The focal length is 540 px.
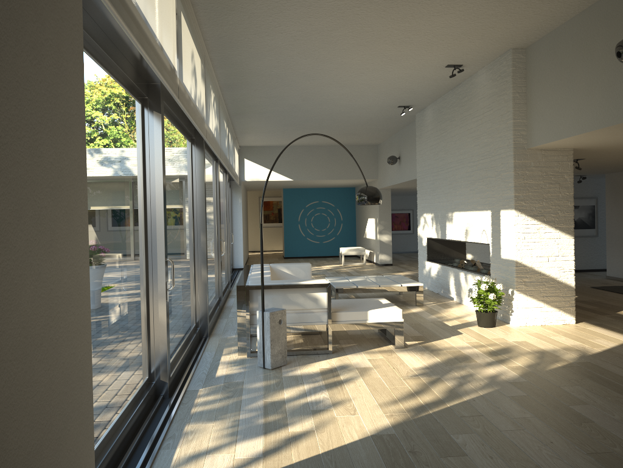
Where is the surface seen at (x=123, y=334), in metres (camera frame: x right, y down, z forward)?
(-1.10, 0.63, 3.16)

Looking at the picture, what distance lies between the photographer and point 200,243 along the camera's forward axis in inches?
224

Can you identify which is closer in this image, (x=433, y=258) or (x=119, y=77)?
(x=119, y=77)

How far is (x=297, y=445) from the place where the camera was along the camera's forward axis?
294 cm

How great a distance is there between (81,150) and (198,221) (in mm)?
3876

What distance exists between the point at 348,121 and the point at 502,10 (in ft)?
18.0

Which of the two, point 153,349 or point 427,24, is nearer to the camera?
point 153,349

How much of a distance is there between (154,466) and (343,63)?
16.2ft

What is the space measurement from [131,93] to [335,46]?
2.87m

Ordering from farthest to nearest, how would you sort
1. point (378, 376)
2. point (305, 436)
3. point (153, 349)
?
point (378, 376) > point (153, 349) > point (305, 436)

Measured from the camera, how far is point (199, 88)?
519cm

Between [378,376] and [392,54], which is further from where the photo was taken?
[392,54]

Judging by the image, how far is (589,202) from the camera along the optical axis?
1126 cm

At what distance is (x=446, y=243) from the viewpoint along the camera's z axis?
918cm

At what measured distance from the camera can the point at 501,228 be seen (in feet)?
20.5

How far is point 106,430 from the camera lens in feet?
9.14

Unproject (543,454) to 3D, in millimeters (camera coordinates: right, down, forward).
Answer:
(1194, 1167, 2775)

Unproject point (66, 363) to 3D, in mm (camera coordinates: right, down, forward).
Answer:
(-748, 415, 1643)

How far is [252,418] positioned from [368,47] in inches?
160

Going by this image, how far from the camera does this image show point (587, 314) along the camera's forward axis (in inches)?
260

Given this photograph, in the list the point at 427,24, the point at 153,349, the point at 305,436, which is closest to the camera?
the point at 305,436

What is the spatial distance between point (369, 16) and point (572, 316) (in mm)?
3911

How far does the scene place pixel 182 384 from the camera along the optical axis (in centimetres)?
409
